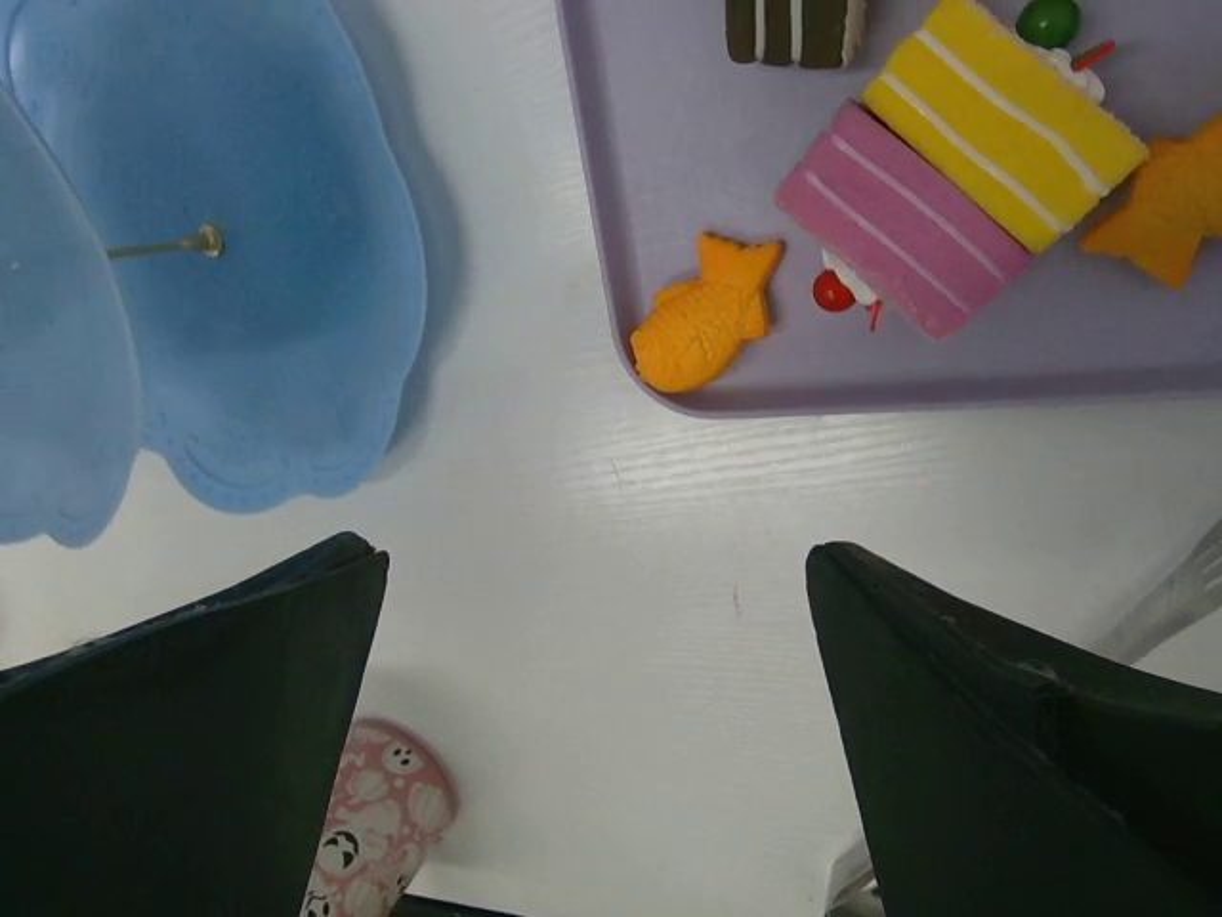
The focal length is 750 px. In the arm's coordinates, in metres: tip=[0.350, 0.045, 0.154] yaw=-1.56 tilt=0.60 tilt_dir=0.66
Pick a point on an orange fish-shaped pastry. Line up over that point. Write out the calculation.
Orange fish-shaped pastry: at (701, 323)
Spot straight below the gripper: (748, 366)
Offset right in the image ≈ -0.014 m
Offset up in the image ≈ 0.017 m
Image right, in the arm's axes = (cos(yaw), sin(yaw)) = (cos(-1.56), sin(-1.56)) = (0.011, -1.000)
Image up, in the arm's axes = (-sin(yaw), cos(yaw)) = (1.000, 0.011)
Move = offset right × image right + offset up × image up = -0.014 × (0.011, -1.000) + 0.017 × (1.000, 0.011) = (0.017, 0.014) m
Goal = tip + move = (0.350, 0.045) + (0.017, 0.014) = (0.367, 0.059) m
Length of the move = √(0.017² + 0.014²) = 0.022 m
Lined up before moving (within 0.02 m)? 0.022 ≥ 0.02, so no
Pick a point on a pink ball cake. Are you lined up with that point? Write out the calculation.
Pink ball cake: at (930, 256)
Spot straight below the gripper: (748, 366)
Offset right in the image ≈ 0.053 m
Offset up in the image ≈ 0.045 m
Image right, in the arm's axes = (cos(yaw), sin(yaw)) = (cos(-1.56), sin(-1.56)) = (0.011, -1.000)
Image up, in the arm's axes = (-sin(yaw), cos(yaw)) = (1.000, 0.011)
Move = offset right × image right + offset up × image up = 0.053 × (0.011, -1.000) + 0.045 × (1.000, 0.011) = (0.046, -0.053) m
Goal = tip + move = (0.350, 0.045) + (0.046, -0.053) = (0.396, -0.008) m
Length of the move = √(0.046² + (-0.053)²) = 0.070 m
Lined up (within 0.02 m)? 0.070 ≥ 0.02, so no
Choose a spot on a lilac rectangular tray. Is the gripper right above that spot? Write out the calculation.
Lilac rectangular tray: at (694, 134)
Spot straight below the gripper: (748, 366)
Offset right in the image ≈ -0.024 m
Offset up in the image ≈ 0.076 m
Image right, in the arm's axes = (cos(yaw), sin(yaw)) = (cos(-1.56), sin(-1.56)) = (0.011, -1.000)
Image up, in the arm's axes = (-sin(yaw), cos(yaw)) = (1.000, 0.011)
Move = offset right × image right + offset up × image up = -0.024 × (0.011, -1.000) + 0.076 × (1.000, 0.011) = (0.076, 0.025) m
Goal = tip + move = (0.350, 0.045) + (0.076, 0.025) = (0.426, 0.070) m
Length of the move = √(0.076² + 0.025²) = 0.080 m
Lined up (within 0.02 m)? 0.080 ≥ 0.02, so no
